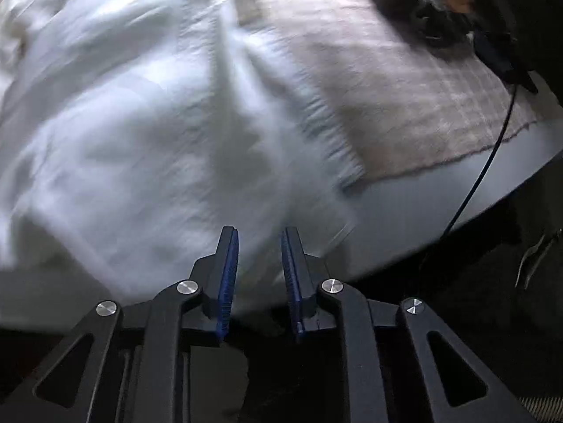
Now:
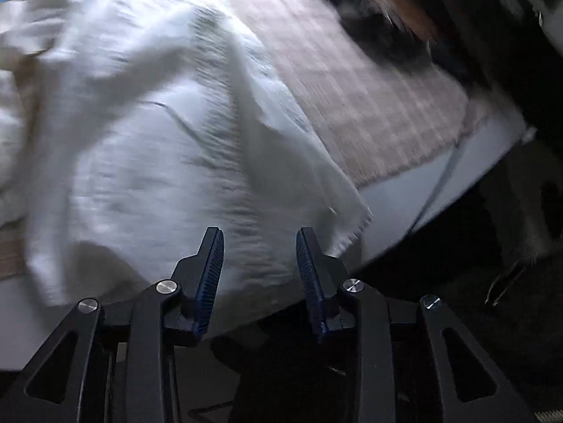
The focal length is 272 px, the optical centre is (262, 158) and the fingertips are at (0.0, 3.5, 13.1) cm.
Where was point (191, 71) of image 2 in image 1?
[172, 43]
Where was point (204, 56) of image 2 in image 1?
[191, 25]
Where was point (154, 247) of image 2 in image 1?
[100, 224]
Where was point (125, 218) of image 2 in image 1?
[71, 190]
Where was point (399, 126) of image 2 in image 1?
[426, 119]
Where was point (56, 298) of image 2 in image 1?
[3, 261]
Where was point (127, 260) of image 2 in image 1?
[70, 233]
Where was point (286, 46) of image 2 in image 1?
[302, 19]
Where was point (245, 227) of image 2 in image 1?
[202, 214]
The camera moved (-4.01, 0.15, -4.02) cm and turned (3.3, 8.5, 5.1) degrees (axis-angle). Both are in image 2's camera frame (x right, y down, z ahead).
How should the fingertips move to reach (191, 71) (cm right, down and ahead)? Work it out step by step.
In image 1: (172, 43)
Lens distortion: too large to triangulate
Estimated depth ≈ 21.2 cm
Right of the camera ≈ -5.9 cm
Down from the camera ≈ -7.2 cm
From the fingertips = (right, down, depth) - fingertips = (-5.9, -7.2, 21.2) - (0.0, 3.5, 13.1) = (-5.9, -10.7, 8.1) cm
Between the fingers? no
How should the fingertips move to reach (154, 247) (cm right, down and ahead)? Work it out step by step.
In image 1: (100, 224)
Lens distortion: too large to triangulate
Estimated depth ≈ 15.8 cm
Right of the camera ≈ -7.0 cm
Down from the camera ≈ 5.7 cm
From the fingertips = (right, down, depth) - fingertips = (-7.0, 5.7, 15.8) - (0.0, 3.5, 13.1) = (-7.0, 2.2, 2.7) cm
Between the fingers? no
